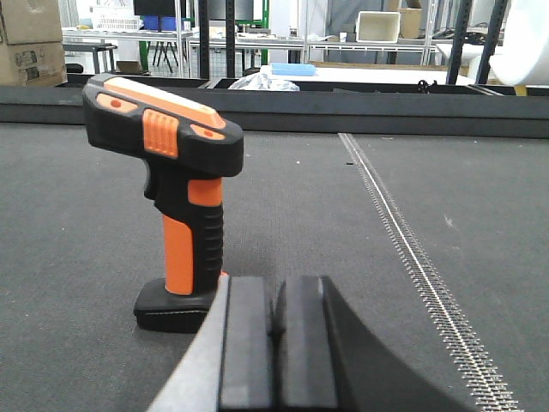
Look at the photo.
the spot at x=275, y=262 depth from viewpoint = 43.8 centimetres
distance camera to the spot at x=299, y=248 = 46.4 centimetres
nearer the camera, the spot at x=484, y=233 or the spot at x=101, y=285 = the spot at x=101, y=285
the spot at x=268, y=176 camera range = 66.7 centimetres
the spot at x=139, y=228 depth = 49.4 centimetres
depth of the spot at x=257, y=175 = 67.0 centimetres
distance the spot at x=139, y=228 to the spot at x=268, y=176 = 23.7 centimetres
